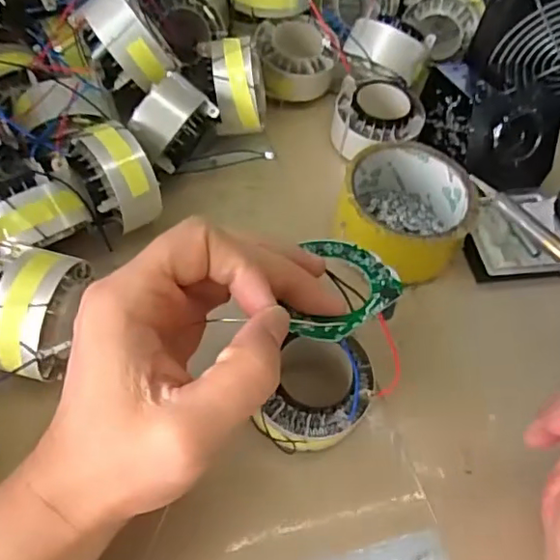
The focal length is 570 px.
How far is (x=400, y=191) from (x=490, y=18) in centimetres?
15.1

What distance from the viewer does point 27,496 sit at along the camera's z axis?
0.686 feet

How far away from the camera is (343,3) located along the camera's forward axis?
52.0 cm

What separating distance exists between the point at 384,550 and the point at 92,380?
17.9 cm

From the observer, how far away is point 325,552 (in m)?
0.286

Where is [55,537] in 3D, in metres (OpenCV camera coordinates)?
(-0.080, 0.092, 0.202)

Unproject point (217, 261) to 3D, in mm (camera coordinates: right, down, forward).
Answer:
(-24, -7, 223)

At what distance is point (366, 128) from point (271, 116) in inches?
3.29

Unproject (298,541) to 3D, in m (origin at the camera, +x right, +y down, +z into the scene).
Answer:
(0.010, 0.132, 0.287)

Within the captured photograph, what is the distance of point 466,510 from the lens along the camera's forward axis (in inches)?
11.84

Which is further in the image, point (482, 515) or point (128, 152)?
point (128, 152)

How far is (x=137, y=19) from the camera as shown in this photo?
347mm

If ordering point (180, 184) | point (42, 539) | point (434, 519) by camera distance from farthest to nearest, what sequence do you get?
point (180, 184), point (434, 519), point (42, 539)

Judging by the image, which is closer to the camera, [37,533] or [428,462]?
[37,533]

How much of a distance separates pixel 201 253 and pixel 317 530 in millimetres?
163

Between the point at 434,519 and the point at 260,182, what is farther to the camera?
the point at 260,182

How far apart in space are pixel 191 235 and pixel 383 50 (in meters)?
0.279

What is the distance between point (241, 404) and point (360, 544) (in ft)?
0.470

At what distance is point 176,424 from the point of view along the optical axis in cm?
18.6

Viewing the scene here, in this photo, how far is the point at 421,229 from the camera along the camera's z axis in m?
0.393

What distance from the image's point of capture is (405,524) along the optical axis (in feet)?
0.970

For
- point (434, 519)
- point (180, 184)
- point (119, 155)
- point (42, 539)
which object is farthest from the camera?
point (180, 184)

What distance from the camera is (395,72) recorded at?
1.405 ft
